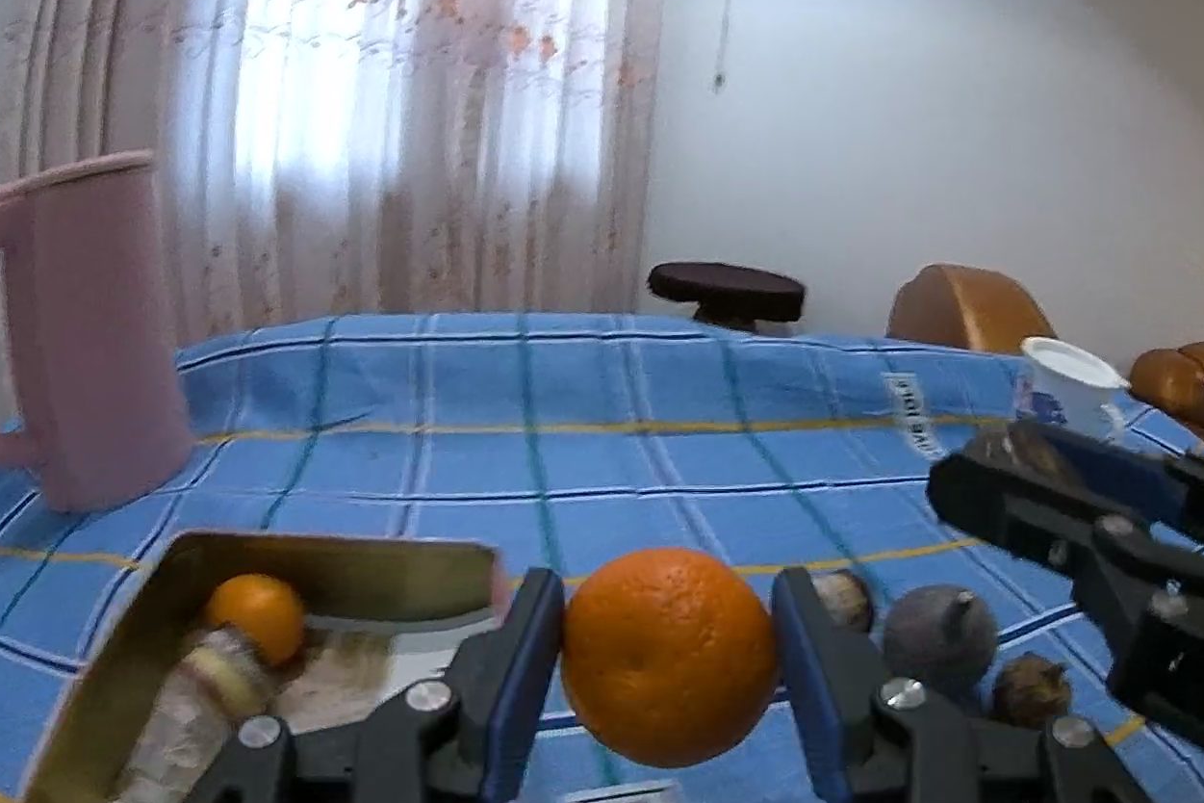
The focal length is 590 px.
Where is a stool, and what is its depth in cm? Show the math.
Pixel: (728, 287)
Endpoints: (647, 282), (803, 309)
Size in pixels = √((803 − 647)² + (309 − 282)²) = 158 px
Real size ≈ 58.1 cm
Depth = focal length × real size / size in pixels = 590 × 58.1 / 158 = 217.0 cm
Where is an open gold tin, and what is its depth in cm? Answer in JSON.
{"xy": [319, 547], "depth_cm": 19.6}
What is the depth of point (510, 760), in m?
0.073
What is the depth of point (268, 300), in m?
0.935
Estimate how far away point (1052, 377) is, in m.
0.402
